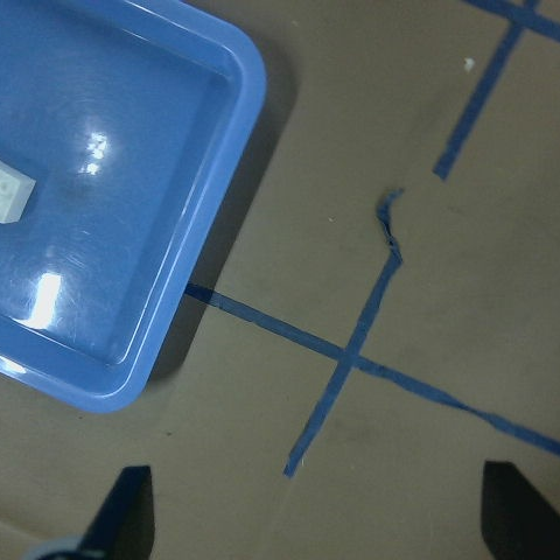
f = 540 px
Is the blue tray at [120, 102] located at the right of the gripper, in this picture?
no
After going 0.4 metres forward, am I still short of the blue tray?
no
